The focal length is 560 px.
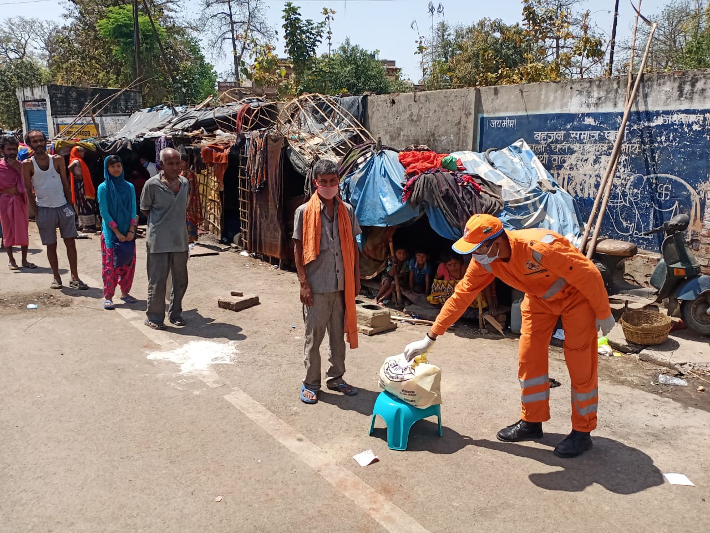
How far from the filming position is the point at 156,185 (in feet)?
19.6

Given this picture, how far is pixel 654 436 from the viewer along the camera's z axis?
4.00 metres

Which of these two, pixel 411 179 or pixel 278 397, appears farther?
pixel 411 179

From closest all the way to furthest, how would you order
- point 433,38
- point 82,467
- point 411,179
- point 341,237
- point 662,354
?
point 82,467 → point 341,237 → point 662,354 → point 411,179 → point 433,38

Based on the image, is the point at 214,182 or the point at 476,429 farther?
the point at 214,182

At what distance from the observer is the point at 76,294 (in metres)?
7.58

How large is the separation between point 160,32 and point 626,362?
2665 centimetres

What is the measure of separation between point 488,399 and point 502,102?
5224 millimetres

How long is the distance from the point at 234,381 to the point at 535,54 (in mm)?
13815

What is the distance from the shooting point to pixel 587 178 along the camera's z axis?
7.42 metres

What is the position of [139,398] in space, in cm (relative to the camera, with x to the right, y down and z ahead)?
(-170, 104, 446)

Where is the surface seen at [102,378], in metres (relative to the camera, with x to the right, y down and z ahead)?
(-2.17, 0.96, 4.84)

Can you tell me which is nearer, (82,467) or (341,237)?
(82,467)

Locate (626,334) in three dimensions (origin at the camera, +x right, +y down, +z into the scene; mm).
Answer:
(2778, 695, 5777)

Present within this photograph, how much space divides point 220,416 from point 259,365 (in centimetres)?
110

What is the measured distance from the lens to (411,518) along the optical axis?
119 inches

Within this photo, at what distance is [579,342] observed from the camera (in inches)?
136

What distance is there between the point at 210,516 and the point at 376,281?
5.34 m

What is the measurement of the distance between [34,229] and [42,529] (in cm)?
1263

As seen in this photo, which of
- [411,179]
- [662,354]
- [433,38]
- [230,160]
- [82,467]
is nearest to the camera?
[82,467]

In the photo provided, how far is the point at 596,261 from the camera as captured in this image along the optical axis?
6699mm

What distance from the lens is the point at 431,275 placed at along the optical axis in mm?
7477

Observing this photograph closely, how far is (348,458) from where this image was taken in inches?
143
